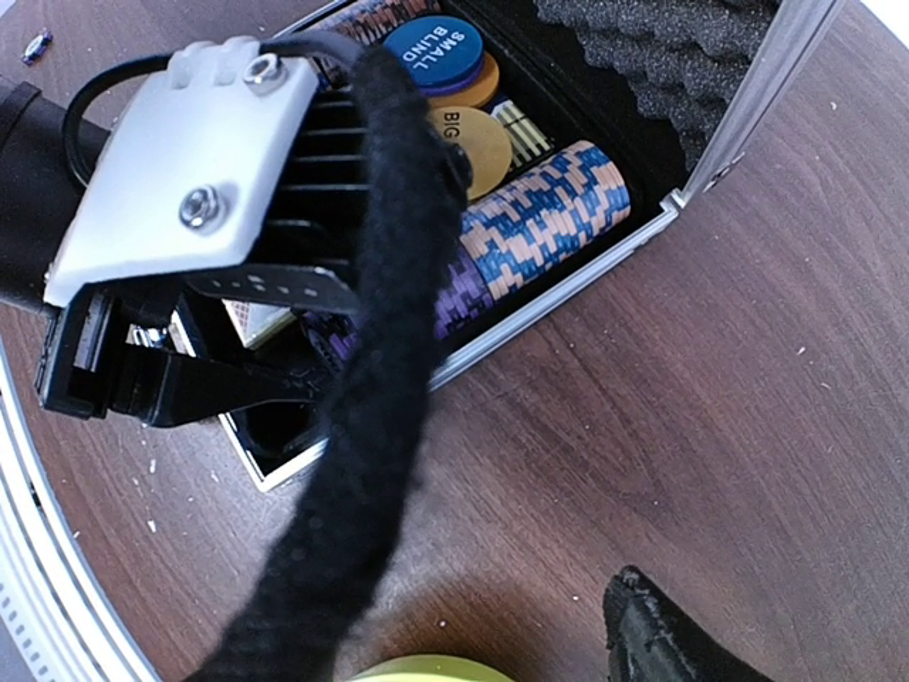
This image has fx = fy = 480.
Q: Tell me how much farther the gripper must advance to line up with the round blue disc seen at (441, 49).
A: 17.2 centimeters
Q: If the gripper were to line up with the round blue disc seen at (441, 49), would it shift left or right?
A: left
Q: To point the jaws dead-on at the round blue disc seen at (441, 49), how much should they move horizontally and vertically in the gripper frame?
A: 1.2 centimeters left; 13.1 centimeters up
